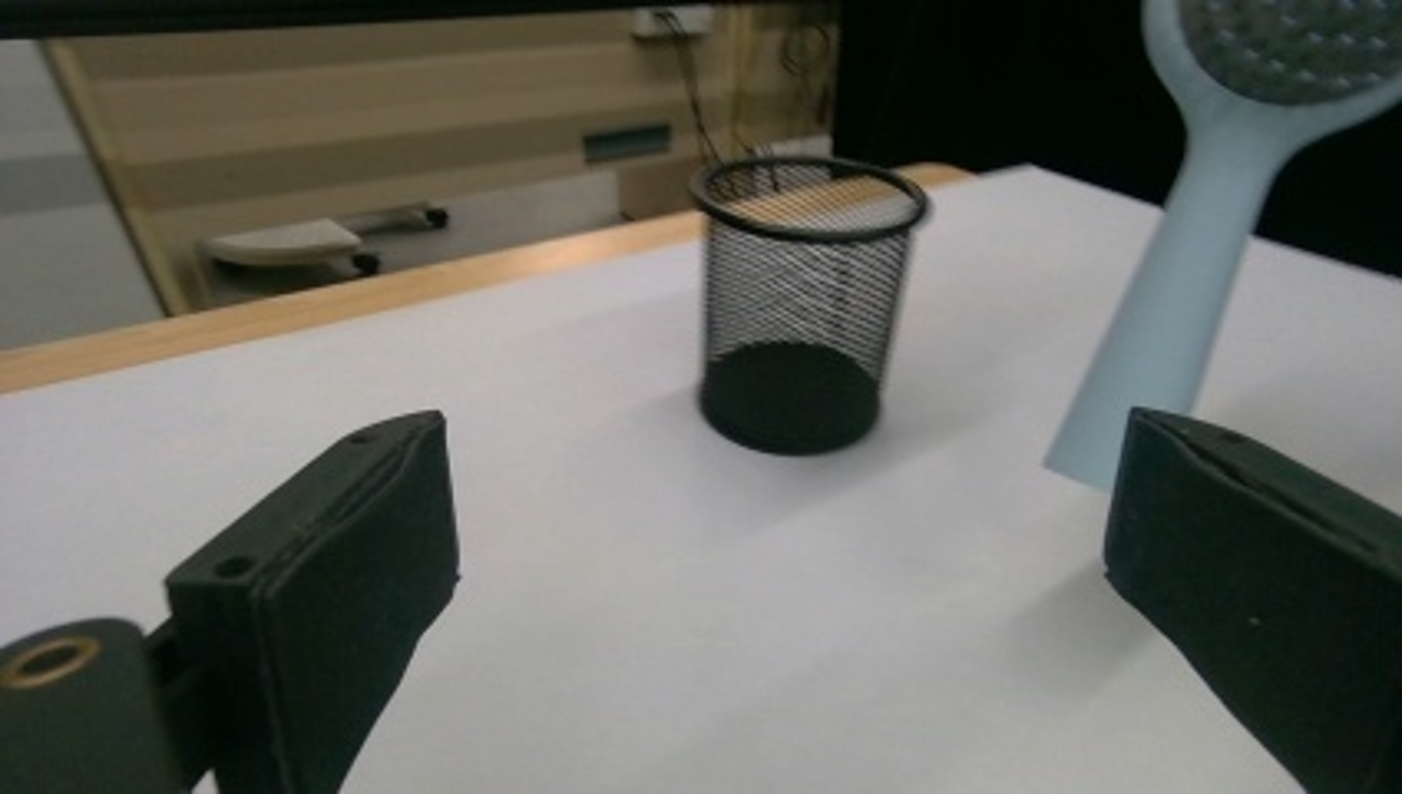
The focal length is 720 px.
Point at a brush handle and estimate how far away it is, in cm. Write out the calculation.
Location: (1155, 349)
Edges: (1096, 484), (1252, 137)
Span in the image = sqrt((1252 - 1096)**2 + (484 - 137)**2) = 380 px
Actual span ~ 10.2 cm
Distance = focal length * actual span / span in the image = 720 * 10.2 / 380 = 19.3 cm
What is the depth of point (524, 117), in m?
1.411
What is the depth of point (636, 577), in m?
0.240
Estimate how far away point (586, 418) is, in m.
0.314
